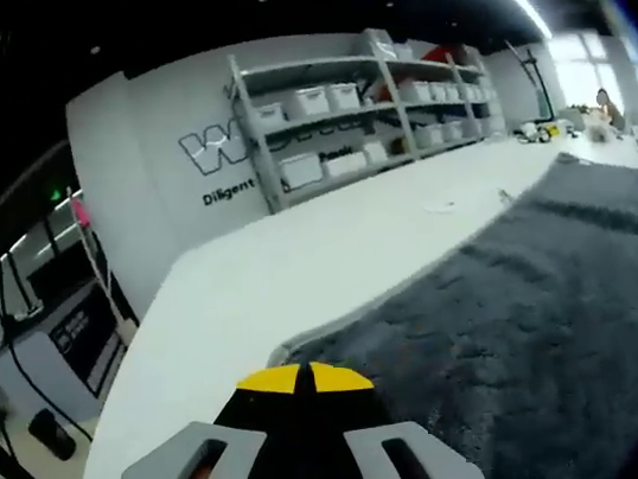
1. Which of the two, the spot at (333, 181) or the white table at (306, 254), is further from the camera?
The spot at (333, 181) is more distant.
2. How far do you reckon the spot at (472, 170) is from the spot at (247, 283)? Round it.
Best guess: 60 cm.
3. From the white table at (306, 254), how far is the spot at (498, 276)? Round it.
About 26 cm, straight-line.
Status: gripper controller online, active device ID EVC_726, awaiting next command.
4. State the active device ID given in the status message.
EVC_726
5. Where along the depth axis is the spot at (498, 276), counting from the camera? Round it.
15 cm, roughly.
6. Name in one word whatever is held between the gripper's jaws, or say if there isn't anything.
Nothing
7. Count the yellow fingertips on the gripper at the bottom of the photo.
Two
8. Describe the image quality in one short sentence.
The image is soft and slightly blurry, with a bright, washed-out window at the upper right.
